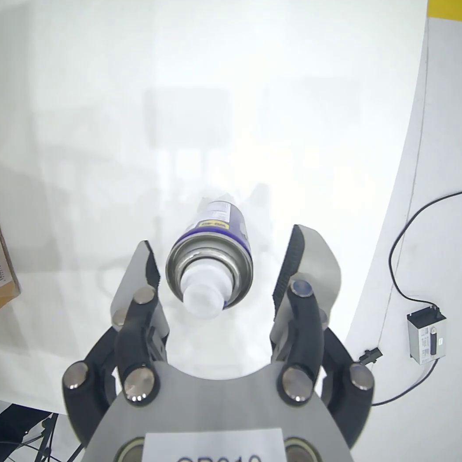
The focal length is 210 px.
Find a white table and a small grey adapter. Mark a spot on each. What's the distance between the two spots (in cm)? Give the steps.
White table: at (84, 107), depth: about 16.2 cm
Small grey adapter: at (426, 332), depth: about 78.5 cm
Gap across the image: about 103.7 cm
Depth gap = 78.5 - 16.2 = 62.3 cm
Straight-line distance = sqrt(gap across the image^2 + depth gap^2) = sqrt(103.7^2 + 62.3^2) = 121.0 cm
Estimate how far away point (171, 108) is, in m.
0.161
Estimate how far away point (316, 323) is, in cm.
7.7
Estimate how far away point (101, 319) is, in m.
0.231
